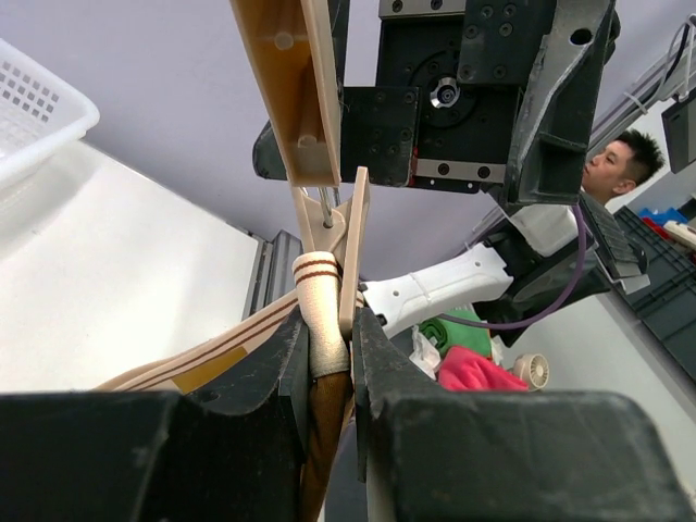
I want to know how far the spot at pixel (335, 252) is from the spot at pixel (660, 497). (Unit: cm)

approximately 11.2 centimetres

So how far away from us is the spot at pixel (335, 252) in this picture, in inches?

approximately 5.4 inches

